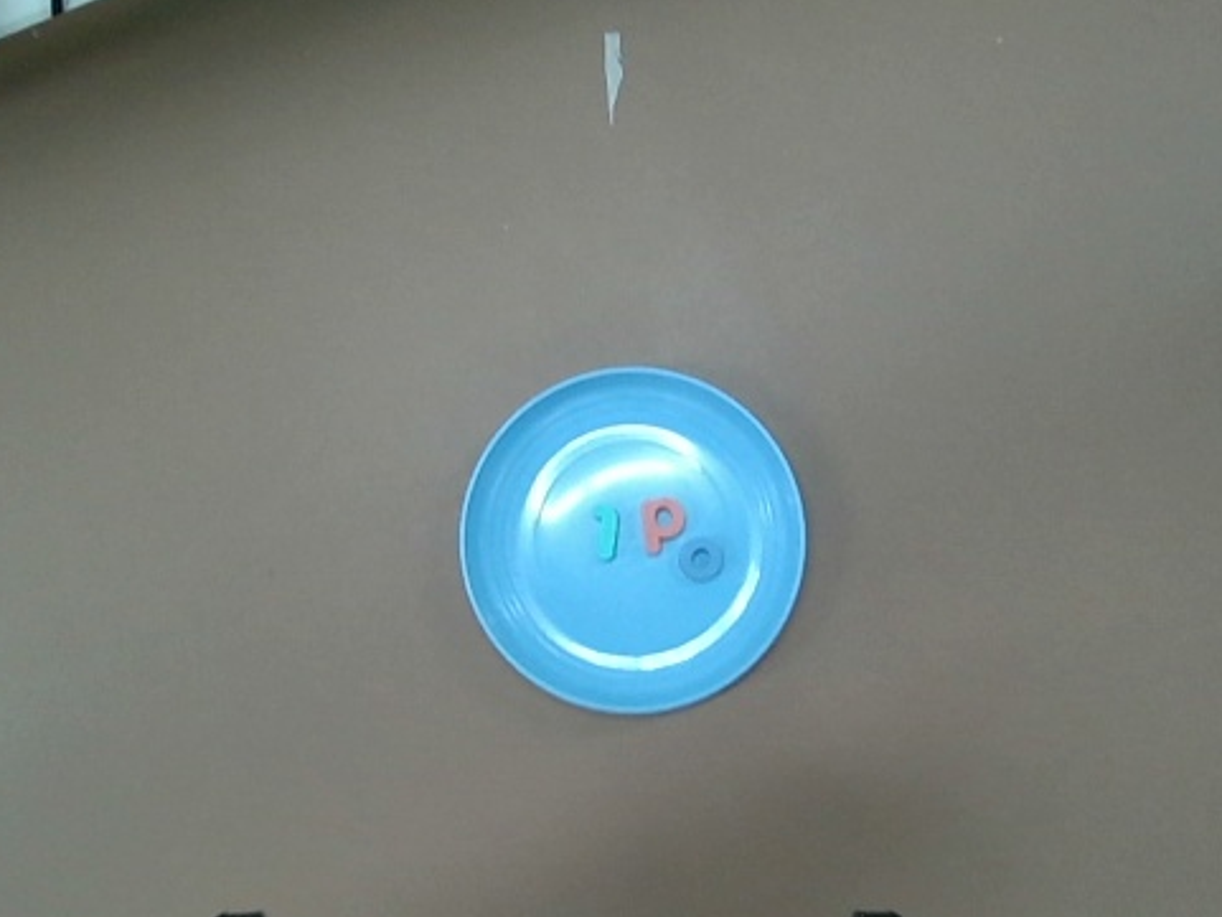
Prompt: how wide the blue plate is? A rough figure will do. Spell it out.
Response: one hundred ninety-six millimetres

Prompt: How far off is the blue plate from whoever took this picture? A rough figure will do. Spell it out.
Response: five hundred eighty millimetres

